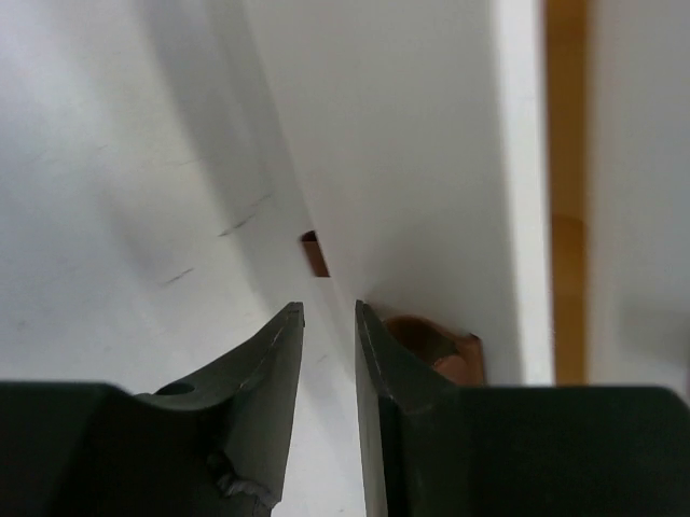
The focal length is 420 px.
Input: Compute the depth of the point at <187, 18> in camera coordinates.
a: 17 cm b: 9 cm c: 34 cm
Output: a
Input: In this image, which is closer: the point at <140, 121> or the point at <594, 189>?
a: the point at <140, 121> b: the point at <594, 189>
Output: b
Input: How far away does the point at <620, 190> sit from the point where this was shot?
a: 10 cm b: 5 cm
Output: a
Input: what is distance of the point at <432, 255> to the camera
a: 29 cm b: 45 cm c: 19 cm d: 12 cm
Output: d
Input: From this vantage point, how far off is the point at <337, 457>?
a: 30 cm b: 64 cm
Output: a
